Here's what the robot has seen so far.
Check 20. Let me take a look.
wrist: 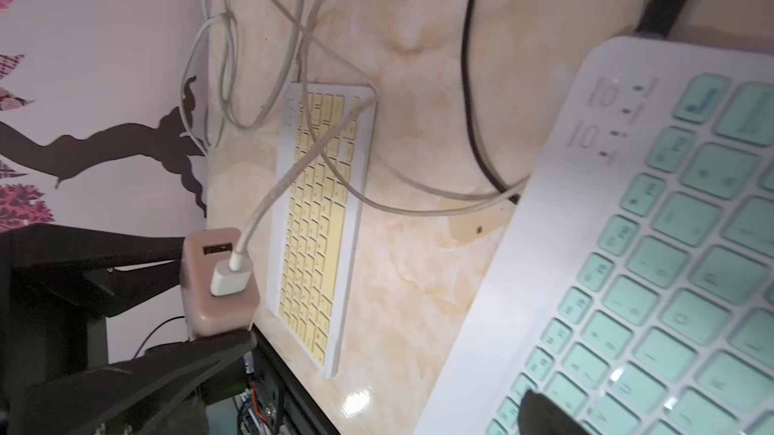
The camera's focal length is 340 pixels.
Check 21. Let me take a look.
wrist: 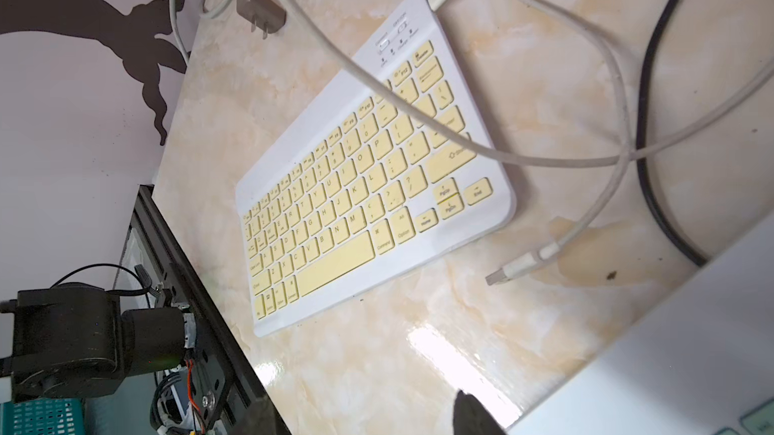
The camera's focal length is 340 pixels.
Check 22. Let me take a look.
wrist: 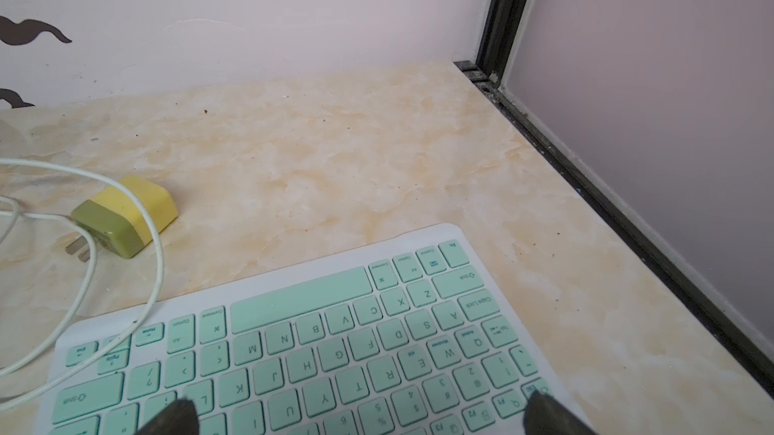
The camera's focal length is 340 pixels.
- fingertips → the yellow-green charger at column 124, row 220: 20.5cm
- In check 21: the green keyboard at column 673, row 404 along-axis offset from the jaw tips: 2.3cm
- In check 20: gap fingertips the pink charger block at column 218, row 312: 7.5cm
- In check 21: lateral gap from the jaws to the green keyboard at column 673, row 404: 11.5cm right
